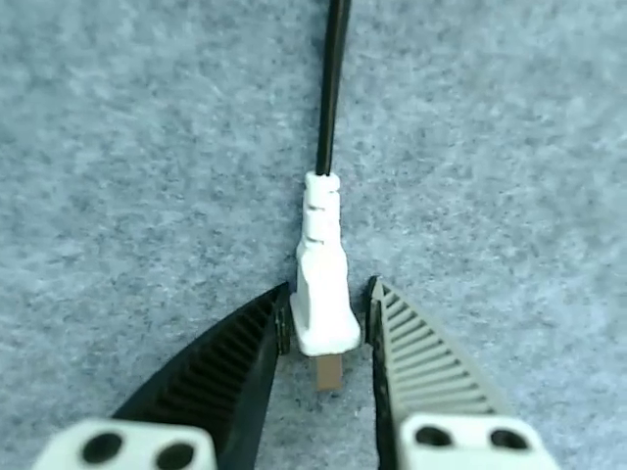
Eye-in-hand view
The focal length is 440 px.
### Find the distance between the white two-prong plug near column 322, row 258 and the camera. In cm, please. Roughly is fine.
11 centimeters

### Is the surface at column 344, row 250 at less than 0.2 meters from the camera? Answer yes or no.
Yes

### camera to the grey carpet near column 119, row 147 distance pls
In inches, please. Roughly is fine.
4 inches

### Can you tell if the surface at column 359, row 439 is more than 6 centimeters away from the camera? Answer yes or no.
Yes

